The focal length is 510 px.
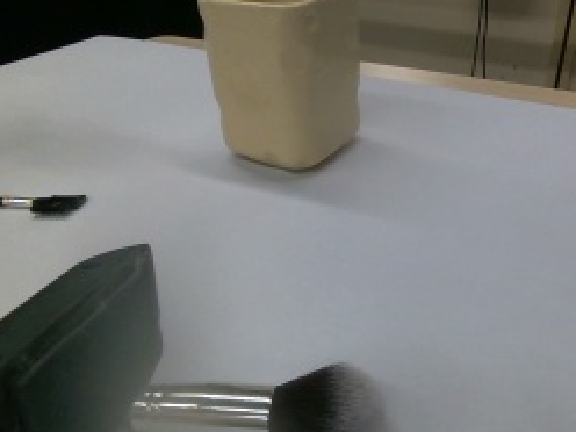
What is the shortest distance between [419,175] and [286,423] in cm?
20.6

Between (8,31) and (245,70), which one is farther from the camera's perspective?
(8,31)

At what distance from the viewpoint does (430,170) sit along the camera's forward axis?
33.2 cm

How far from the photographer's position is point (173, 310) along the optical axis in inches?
9.73

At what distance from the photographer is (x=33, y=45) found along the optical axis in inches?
43.15

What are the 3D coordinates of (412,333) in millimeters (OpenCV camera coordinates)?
(55, 51, 215)

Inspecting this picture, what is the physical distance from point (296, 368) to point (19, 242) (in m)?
0.193

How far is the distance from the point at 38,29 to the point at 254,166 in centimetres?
93.8

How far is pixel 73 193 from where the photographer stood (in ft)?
1.165

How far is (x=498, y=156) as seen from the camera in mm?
339

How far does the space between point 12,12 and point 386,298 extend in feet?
3.566

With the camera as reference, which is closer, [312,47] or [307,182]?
[312,47]

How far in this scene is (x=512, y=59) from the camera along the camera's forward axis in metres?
1.412

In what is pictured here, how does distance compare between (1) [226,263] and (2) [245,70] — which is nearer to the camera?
(1) [226,263]

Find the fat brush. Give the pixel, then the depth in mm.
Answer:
(265, 409), 175 mm

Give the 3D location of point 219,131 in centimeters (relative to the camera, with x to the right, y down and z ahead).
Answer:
(-5.3, -6.8, 41.8)

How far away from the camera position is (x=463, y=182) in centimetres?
31.5

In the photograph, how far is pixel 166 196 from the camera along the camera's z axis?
0.340 metres
